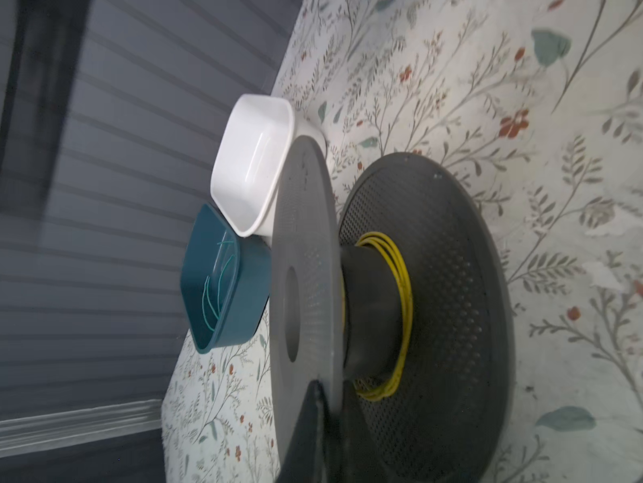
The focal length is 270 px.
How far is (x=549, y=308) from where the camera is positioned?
0.491ft

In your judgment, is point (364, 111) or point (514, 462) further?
point (364, 111)

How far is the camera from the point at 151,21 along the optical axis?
437mm

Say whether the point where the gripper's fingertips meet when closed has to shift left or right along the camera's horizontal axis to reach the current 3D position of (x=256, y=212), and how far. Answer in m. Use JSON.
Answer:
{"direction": "left", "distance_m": 0.107}

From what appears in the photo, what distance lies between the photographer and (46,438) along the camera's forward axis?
58.0 centimetres

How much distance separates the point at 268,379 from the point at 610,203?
35.7 cm

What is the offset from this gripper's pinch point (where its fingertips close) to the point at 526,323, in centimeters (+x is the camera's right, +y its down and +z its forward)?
(12.0, -0.6, 6.3)

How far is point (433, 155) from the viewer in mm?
226

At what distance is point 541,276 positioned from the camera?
155 mm

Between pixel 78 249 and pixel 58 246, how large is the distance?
26 mm

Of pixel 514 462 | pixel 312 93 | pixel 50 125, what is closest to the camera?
pixel 514 462

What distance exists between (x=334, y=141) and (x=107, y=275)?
52.2 cm

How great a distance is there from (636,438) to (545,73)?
194 millimetres

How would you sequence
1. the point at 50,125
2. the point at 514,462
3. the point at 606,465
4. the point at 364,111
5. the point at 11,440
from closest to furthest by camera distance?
the point at 606,465
the point at 514,462
the point at 364,111
the point at 50,125
the point at 11,440

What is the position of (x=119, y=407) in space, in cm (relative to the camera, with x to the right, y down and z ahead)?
(-48.8, 37.6, 67.1)

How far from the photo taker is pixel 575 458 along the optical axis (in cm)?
13.1

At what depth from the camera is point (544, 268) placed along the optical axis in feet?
0.508

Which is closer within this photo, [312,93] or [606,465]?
[606,465]

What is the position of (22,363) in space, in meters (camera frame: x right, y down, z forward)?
(-0.571, 0.218, 0.537)

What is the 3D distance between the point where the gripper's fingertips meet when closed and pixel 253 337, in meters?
0.330

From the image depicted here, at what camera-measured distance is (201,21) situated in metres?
0.468

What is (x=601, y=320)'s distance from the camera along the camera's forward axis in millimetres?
133

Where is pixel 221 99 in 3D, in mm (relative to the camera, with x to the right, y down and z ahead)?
(-191, -256, 529)

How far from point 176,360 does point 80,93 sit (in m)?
0.572

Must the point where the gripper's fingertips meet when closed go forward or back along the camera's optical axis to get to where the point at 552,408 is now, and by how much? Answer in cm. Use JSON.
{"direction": "forward", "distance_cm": 4.7}

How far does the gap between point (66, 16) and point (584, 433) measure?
675 mm

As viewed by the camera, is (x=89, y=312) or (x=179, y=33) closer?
(x=179, y=33)
